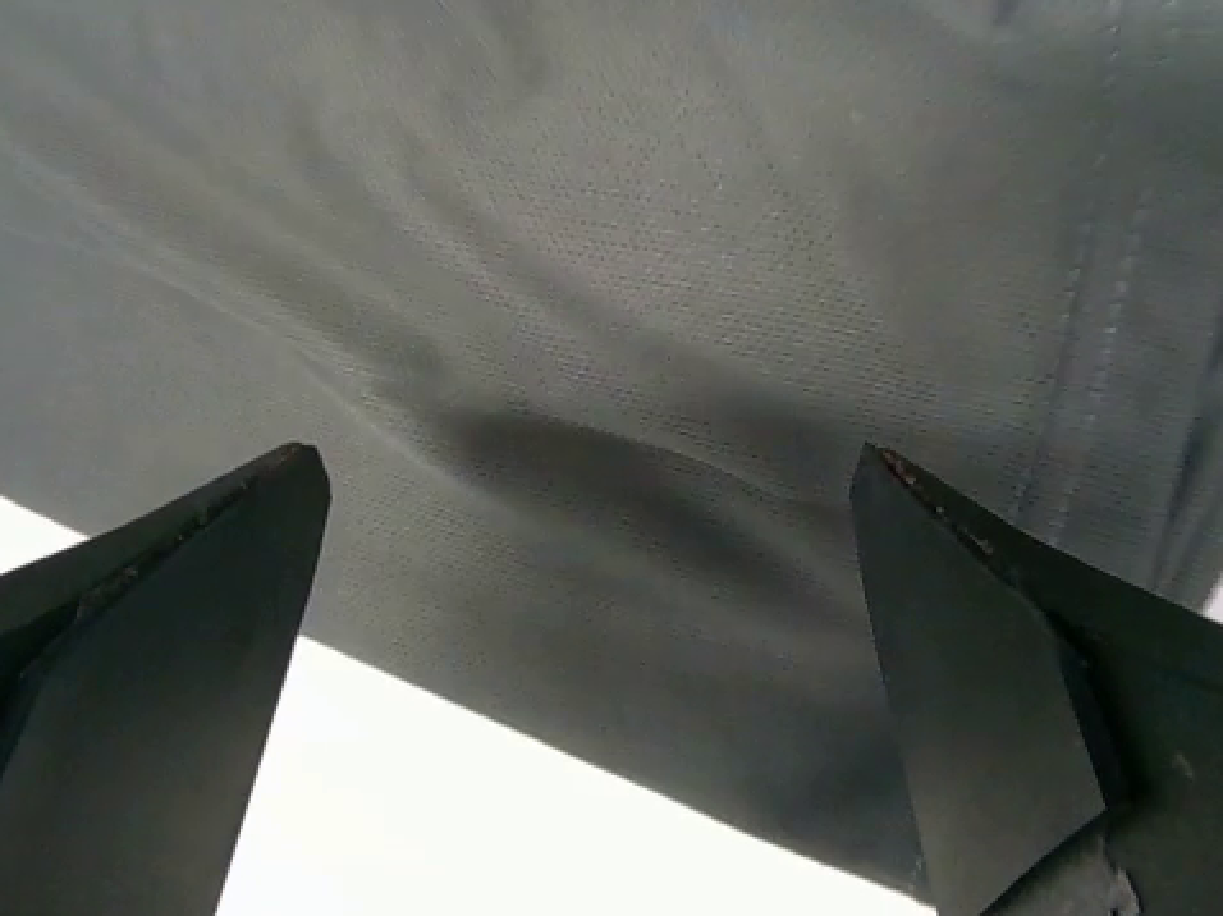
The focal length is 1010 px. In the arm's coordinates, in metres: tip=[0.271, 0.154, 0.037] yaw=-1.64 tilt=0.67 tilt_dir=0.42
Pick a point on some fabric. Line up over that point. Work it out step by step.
Fabric: at (633, 124)
Where the gripper would land: (650, 409)
Error right in the picture ≈ -0.003 m
Error up in the picture ≈ 0.048 m
Picture right, in the arm's axes = (cos(yaw), sin(yaw)) = (cos(-1.64), sin(-1.64)) = (-0.069, -0.998)
Picture up, in the arm's axes = (-sin(yaw), cos(yaw)) = (0.998, -0.069)
Move = error right * picture right + error up * picture up = -0.003 * (-0.069, -0.998) + 0.048 * (0.998, -0.069) = (0.048, 0.000) m
Target = tip + move = (0.271, 0.154) + (0.048, 0.000) = (0.319, 0.154) m
Distance to move = sqrt(0.048^2 + 0.000^2) = 0.048 m
Lined up before the move (within 0.02 m)? 0.048 >= 0.02, so no
